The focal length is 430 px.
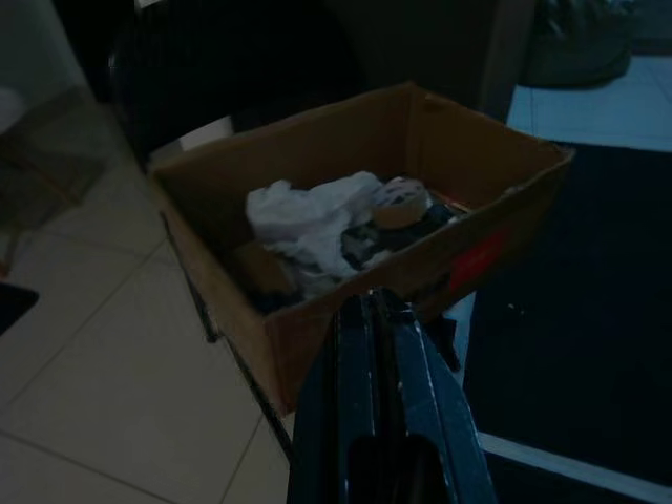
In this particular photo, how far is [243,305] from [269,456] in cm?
56.9

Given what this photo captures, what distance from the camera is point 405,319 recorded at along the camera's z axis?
8.6 cm

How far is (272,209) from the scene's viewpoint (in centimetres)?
54.2

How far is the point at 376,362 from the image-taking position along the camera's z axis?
7.8 cm

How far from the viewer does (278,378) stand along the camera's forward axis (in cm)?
41.1

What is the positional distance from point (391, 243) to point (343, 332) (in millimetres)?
468

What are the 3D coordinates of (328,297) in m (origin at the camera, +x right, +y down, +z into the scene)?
(-0.007, 0.041, 0.373)

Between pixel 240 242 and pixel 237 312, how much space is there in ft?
0.910

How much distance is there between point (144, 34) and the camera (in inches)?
23.54

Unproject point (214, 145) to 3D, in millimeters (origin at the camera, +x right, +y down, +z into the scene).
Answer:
(-163, -141, 580)

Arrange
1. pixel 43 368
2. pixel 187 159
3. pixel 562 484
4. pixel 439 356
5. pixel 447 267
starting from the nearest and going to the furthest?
pixel 439 356 < pixel 447 267 < pixel 187 159 < pixel 562 484 < pixel 43 368

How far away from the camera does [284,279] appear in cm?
61.0

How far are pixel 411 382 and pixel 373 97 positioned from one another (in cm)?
67.1

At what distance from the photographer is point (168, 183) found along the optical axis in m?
0.554

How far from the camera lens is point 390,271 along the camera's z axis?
40.6 centimetres

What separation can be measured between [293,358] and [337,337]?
0.329 m

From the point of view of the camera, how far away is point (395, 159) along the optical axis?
0.764 m

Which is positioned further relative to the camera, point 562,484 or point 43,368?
point 43,368

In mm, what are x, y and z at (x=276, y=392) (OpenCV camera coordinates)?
(-60, 142, 433)

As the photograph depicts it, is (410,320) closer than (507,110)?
Yes

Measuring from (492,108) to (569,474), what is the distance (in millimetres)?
658

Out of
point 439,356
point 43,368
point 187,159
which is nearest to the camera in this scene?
point 439,356

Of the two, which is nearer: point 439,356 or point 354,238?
point 439,356
